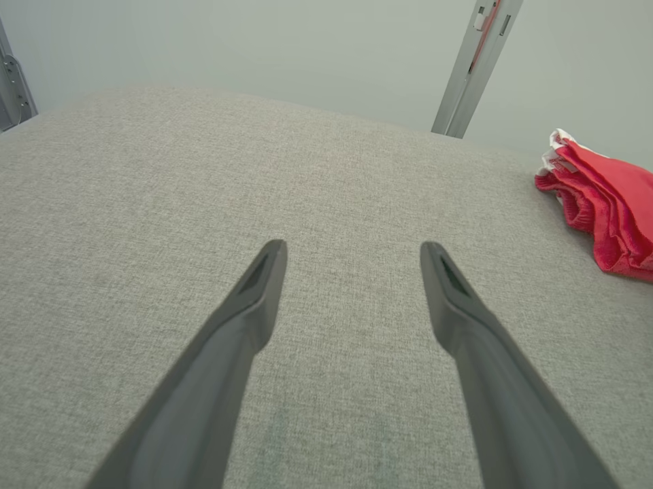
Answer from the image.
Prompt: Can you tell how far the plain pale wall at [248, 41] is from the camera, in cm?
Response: 66.6 centimetres

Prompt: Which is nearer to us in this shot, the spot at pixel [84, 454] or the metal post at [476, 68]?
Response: the spot at pixel [84, 454]

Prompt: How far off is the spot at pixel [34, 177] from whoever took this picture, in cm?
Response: 25.3 centimetres

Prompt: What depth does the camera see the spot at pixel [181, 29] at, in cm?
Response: 66.9 centimetres

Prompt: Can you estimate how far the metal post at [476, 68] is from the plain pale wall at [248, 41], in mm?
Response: 465 millimetres

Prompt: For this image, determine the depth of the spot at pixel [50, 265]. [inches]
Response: 7.8 inches

